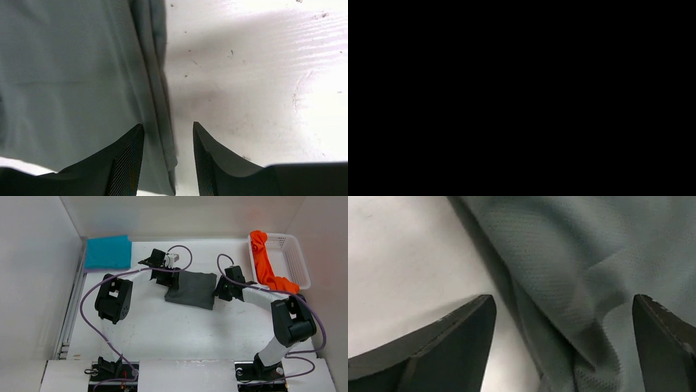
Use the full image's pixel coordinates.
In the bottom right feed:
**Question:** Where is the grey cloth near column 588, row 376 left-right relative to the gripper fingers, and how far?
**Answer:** right: 1.2 centimetres

